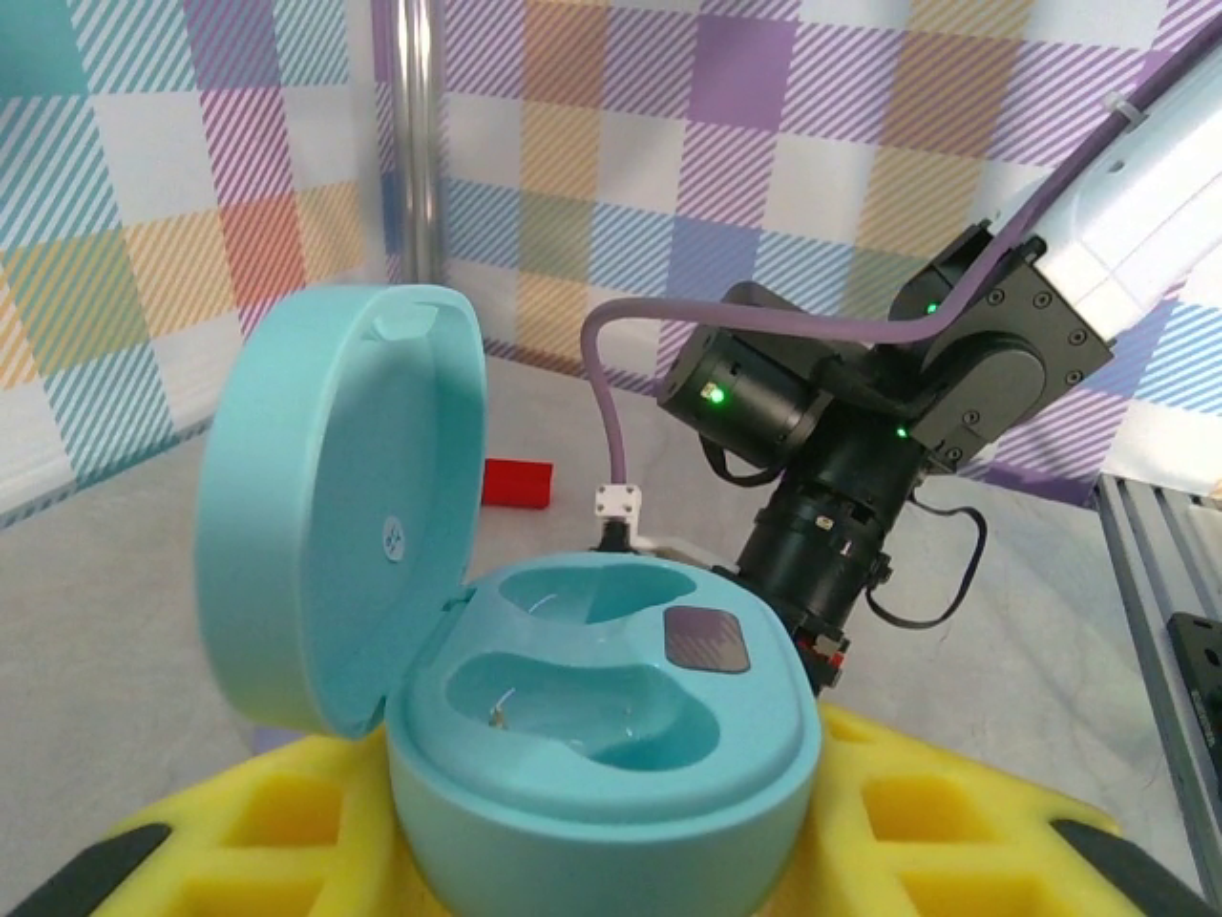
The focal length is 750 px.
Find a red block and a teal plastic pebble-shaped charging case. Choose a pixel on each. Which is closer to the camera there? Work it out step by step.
Red block: pixel (520, 486), depth ≈ 56.0 cm
Teal plastic pebble-shaped charging case: pixel (600, 717), depth ≈ 7.1 cm
Comparison: 7.1 < 56.0
Closer: teal plastic pebble-shaped charging case
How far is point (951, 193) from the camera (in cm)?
64.5
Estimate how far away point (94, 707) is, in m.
0.38
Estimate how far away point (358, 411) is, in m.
0.07
